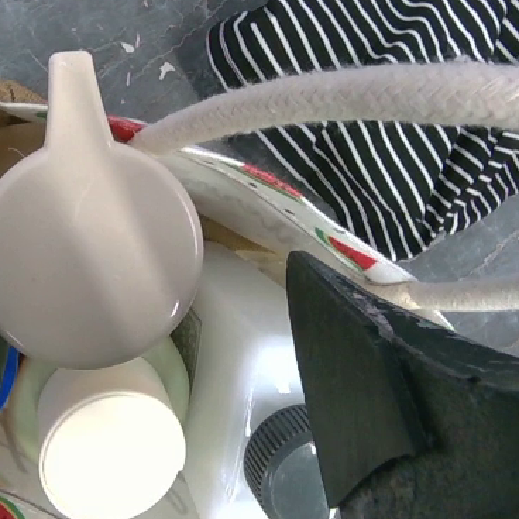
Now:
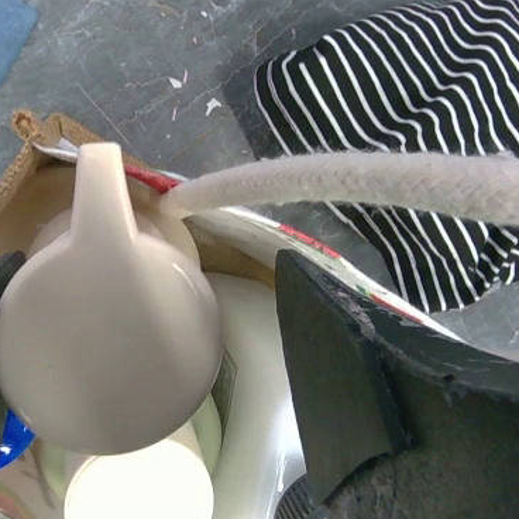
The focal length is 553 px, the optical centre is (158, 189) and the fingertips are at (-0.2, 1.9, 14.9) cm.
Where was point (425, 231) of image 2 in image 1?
[374, 184]
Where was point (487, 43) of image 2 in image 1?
[429, 0]
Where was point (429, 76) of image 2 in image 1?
[375, 34]
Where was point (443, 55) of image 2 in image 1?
[388, 13]
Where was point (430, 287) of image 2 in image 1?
[381, 239]
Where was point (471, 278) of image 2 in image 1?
[419, 229]
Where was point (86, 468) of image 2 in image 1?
[62, 426]
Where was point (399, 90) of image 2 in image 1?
[347, 48]
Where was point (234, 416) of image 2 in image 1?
[202, 369]
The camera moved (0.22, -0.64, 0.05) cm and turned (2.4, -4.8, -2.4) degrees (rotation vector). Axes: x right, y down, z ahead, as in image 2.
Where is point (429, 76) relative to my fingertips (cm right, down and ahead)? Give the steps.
Same point in image 1: (375, 34)
Lens distortion: small
With the camera's turn undone = (375, 34) rotated by (-2.4, 4.8, 2.4) degrees = (434, 64)
Shift in y = 64 - 76 = -12 px
Pixels from centre = 64 - 189 = -125 px
Depth = (focal length * move down - pixels from centre * move ahead) / shift = (553 * (-0.64) - (-125) * 0.05) / (-12) = (-353.92 - (-6.25)) / (-12) = -347.67 / (-12) = 29.0 cm
Right of the camera ~ 14.4 cm
Down from the camera ~ -6.0 cm
Offset = (right, down, depth) - fingertips = (14.4, -6.0, 29.0) - (-0.2, 1.9, 14.9) = (14.6, -7.9, 14.1) cm
Between the fingers? no
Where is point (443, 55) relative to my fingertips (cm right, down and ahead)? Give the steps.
Same point in image 1: (388, 13)
Lens distortion: small
With the camera's turn undone = (388, 13) rotated by (-2.4, 4.8, 2.4) degrees = (448, 43)
Shift in y = 43 - 55 = -12 px
Pixels from centre = 43 - 189 = -146 px
Depth = (focal length * move down - pixels from centre * move ahead) / shift = (553 * (-0.64) - (-146) * 0.05) / (-12) = (-353.92 - (-7.3)) / (-12) = -346.62 / (-12) = 28.9 cm
Right of the camera ~ 15.1 cm
Down from the camera ~ -7.1 cm
Offset = (right, down, depth) - fingertips = (15.1, -7.1, 28.9) - (-0.2, 1.9, 14.9) = (15.3, -9.0, 14.0) cm
Between the fingers? no
